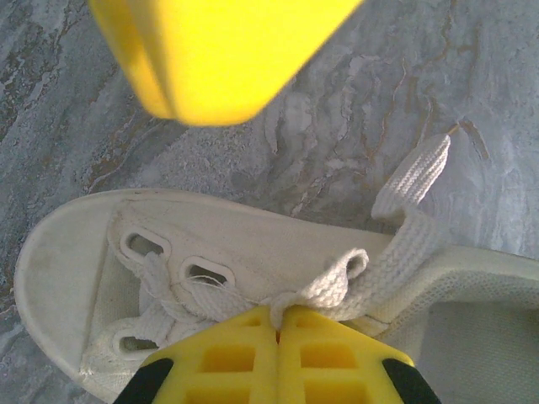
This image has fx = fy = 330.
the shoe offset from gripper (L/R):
left by 5.9 centimeters
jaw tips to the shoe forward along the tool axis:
3.5 centimeters
